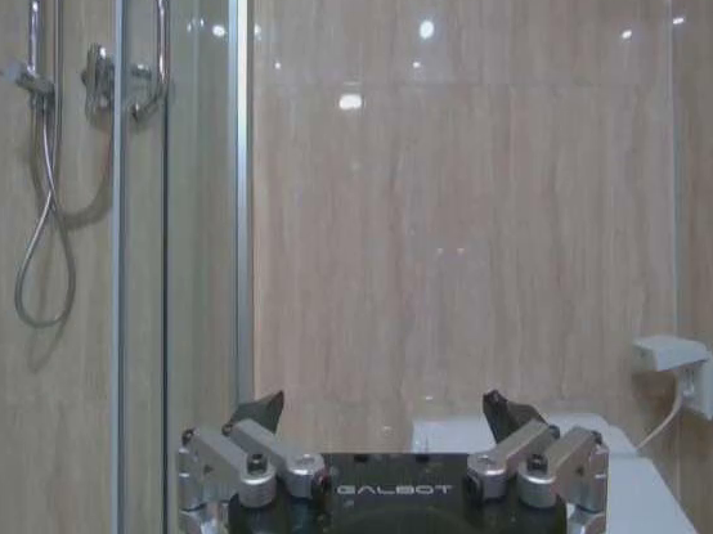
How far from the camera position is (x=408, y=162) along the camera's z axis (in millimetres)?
1032

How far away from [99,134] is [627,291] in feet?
4.195

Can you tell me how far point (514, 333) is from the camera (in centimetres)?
99.1

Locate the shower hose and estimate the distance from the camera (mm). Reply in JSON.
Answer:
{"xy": [46, 205], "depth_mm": 948}

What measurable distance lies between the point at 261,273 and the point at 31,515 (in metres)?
0.650

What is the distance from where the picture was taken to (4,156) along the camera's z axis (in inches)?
38.33

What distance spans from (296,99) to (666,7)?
946 mm

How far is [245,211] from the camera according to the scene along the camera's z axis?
0.980m

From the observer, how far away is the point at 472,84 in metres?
1.042

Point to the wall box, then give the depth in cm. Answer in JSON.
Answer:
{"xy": [686, 369], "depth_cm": 90.6}

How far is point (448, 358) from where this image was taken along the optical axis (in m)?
0.992

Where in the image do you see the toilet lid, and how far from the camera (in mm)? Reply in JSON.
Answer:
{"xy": [660, 528], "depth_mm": 648}

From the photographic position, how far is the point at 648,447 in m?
0.955

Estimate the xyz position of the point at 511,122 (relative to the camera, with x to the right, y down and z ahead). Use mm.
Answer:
(386, -268, 1031)

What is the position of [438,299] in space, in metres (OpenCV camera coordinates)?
(0.197, 0.061, 1.004)

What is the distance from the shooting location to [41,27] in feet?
3.068

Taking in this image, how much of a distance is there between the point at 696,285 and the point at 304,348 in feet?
3.037
